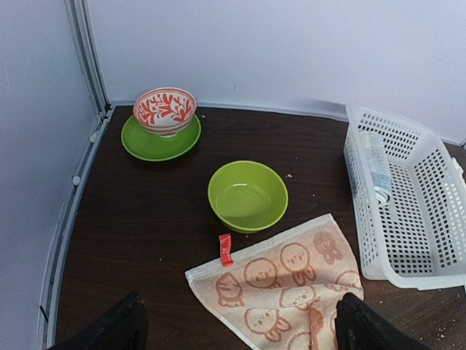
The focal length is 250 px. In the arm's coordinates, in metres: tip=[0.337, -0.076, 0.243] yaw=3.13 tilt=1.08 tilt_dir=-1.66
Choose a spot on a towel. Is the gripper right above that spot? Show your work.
Towel: at (277, 297)
Spot straight below the gripper: (216, 330)
Gap right in the picture ≈ 0.072 m
Gap up in the picture ≈ 0.041 m
Picture right, in the arm's axes = (cos(yaw), sin(yaw)) = (cos(3.13), sin(3.13)) = (-1.000, 0.012)
Picture up, in the arm's axes = (-sin(yaw), cos(yaw)) = (-0.012, -1.000)
Move = gap right × picture right + gap up × picture up = 0.072 × (-1.000, 0.012) + 0.041 × (-0.012, -1.000) = (-0.072, -0.040) m
Goal = tip + move = (0.337, -0.076) + (-0.072, -0.040) = (0.265, -0.116) m
Length of the move = √((-0.072)² + (-0.040)²) = 0.082 m
Lined up (within 0.02 m)? 0.082 ≥ 0.02, so no
